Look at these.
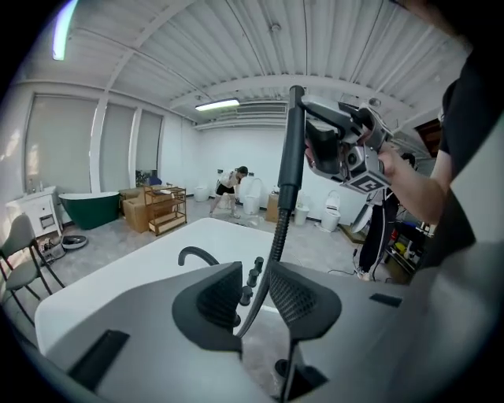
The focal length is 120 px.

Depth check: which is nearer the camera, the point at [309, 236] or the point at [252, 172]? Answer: point at [309, 236]
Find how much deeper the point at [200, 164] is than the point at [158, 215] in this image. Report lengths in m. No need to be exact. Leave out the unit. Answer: 2.3
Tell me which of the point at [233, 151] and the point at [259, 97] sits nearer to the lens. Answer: point at [259, 97]
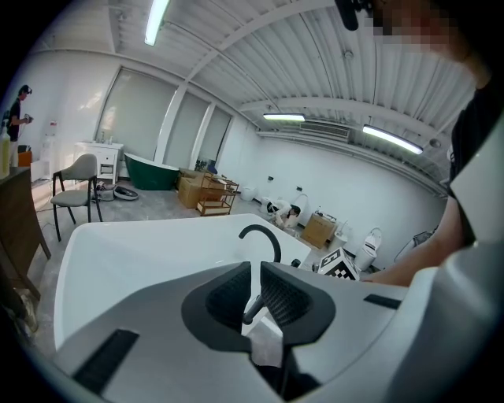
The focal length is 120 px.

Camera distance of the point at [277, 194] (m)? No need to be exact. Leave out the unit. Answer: 4.1
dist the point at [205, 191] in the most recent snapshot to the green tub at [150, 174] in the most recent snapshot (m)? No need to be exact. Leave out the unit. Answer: 1.4
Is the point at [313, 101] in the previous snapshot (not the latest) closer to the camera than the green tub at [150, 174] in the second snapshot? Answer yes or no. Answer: yes
